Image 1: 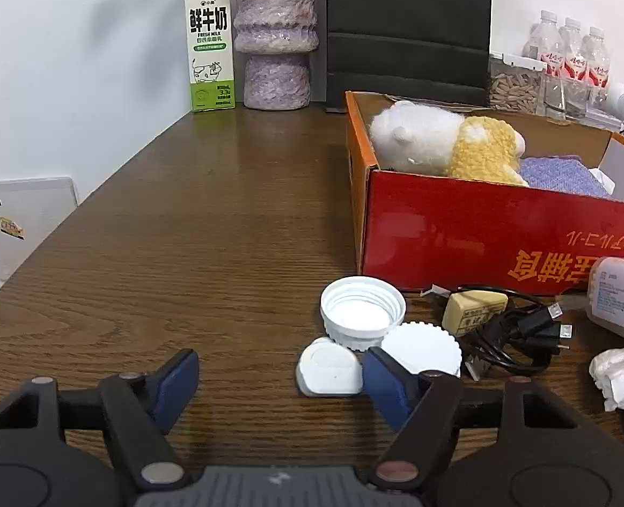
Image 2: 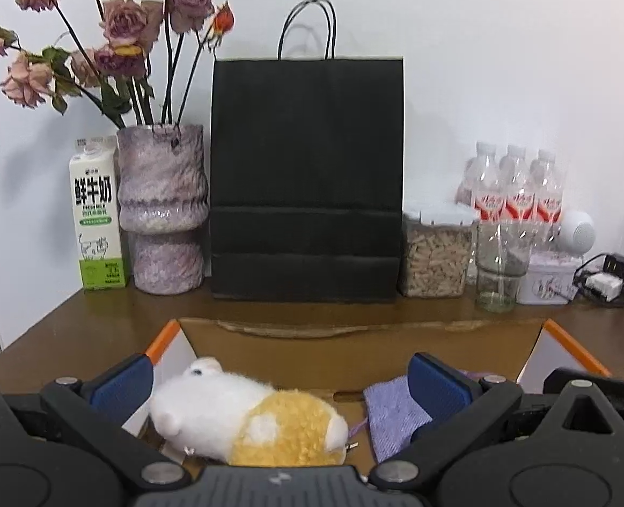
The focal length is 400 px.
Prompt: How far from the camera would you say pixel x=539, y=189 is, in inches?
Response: About 23.1 in.

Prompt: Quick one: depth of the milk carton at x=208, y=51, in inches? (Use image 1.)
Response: About 22.2 in.

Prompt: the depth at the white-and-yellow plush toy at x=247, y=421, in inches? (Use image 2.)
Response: About 7.8 in.

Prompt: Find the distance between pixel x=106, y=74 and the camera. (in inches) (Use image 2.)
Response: About 15.5 in.

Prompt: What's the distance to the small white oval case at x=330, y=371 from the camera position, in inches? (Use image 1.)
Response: About 6.2 in.

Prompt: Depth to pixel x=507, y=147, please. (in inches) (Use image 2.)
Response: About 23.6 in.

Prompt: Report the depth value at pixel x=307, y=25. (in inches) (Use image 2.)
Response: About 21.7 in.

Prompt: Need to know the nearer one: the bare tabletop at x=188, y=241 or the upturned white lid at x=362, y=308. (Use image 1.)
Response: The upturned white lid.

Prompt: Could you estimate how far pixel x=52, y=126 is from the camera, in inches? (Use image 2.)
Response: About 23.0 in.

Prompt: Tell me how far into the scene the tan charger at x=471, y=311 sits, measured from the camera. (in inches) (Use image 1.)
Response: About 7.2 in.

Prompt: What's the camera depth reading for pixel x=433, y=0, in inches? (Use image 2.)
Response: About 21.2 in.

